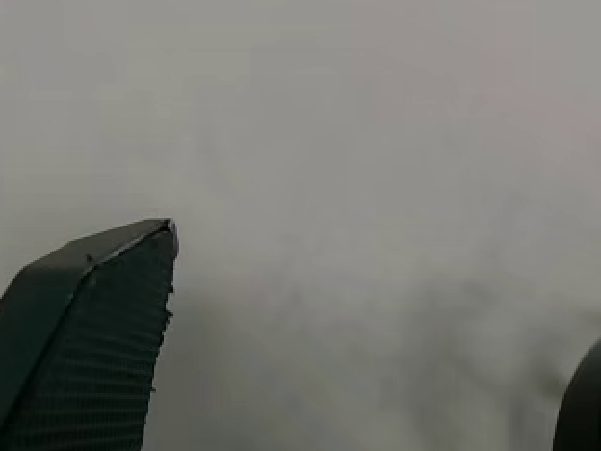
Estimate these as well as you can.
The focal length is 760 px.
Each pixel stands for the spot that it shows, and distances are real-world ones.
- Distance of point (72, 397) relative to point (524, 407)? No need to be exact.
- I get 5 in.
- Guess how far point (303, 440) is from the lens. No need to be exact.
- I'd say 6 in.
- Give me the range from the camera to point (320, 415). No need to be exact.
- Approximately 6 in.
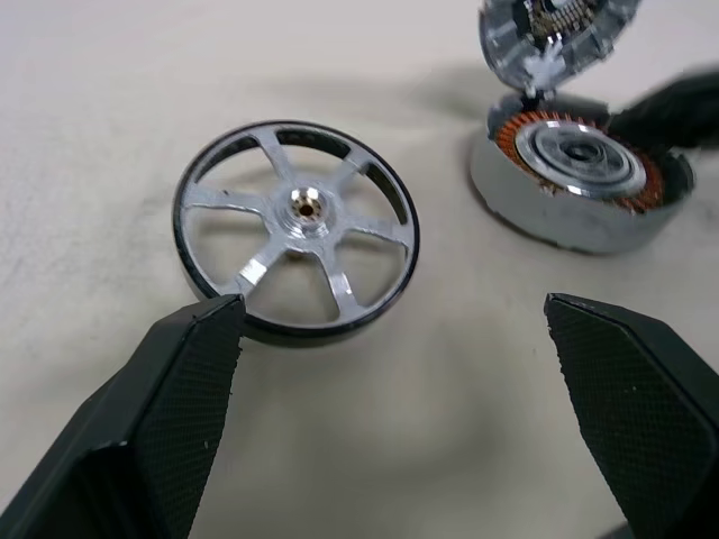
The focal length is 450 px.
- Distance of the lid at (557, 34) relative to the round motor housing at (575, 184)? No need to be exact.
- I get 3 in.
- Guess how far the round motor housing at (575, 184) is from the lens. No need to be exact.
- I'd say 7 in.
- Give me the range from the camera to point (42, 164). No need to be exact.
- Approximately 7 in.
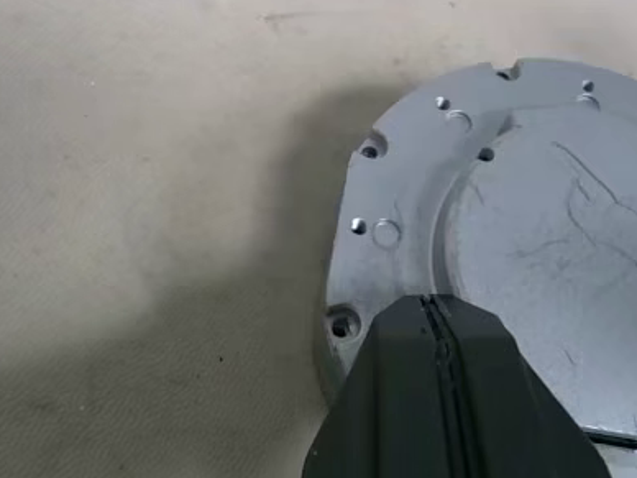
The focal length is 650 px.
- Distance of point (378, 33) relative to the lid at (588, 291)? No need to be exact.
- I get 4 in.
- Guess how far point (378, 33) is from the lens. No need to be exact.
- I'd say 7 in.
- Give me the range from the camera to point (151, 383). No need to be exact.
- Approximately 4 in.
